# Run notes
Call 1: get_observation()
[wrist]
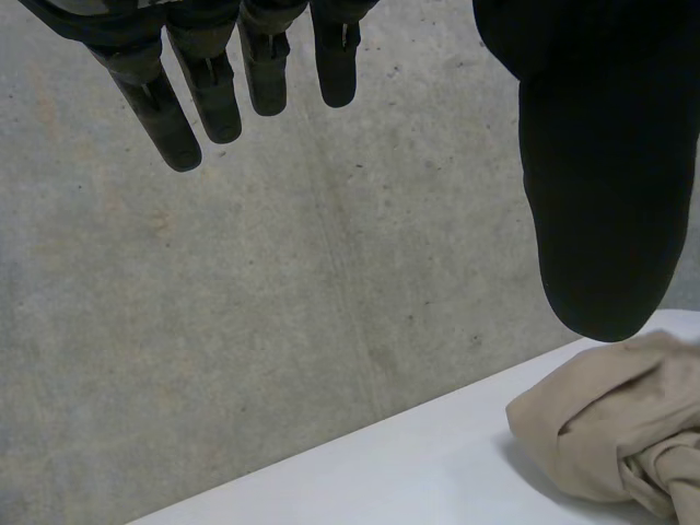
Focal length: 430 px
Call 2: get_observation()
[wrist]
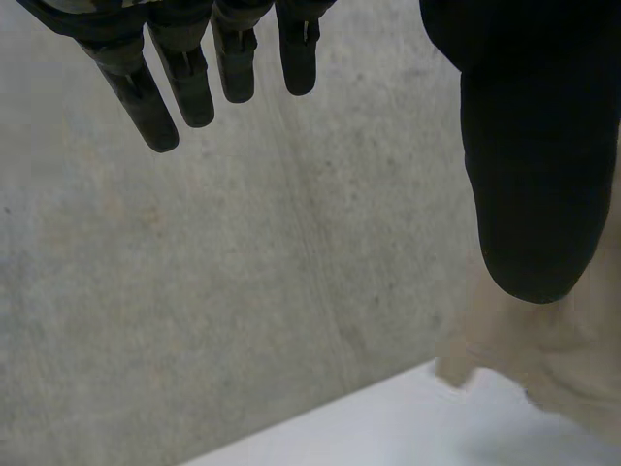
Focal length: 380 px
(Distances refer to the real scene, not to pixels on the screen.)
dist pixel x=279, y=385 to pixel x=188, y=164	0.42 m
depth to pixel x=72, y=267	0.60 m
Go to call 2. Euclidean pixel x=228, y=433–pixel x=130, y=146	0.51 m
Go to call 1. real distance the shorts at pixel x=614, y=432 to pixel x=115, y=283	0.63 m
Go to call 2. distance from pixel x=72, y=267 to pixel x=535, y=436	0.74 m
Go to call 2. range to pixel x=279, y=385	0.68 m
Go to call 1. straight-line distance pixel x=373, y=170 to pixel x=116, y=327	0.47 m
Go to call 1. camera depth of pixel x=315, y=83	0.70 m
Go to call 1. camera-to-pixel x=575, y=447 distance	0.40 m
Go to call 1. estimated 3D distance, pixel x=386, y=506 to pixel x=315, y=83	0.63 m
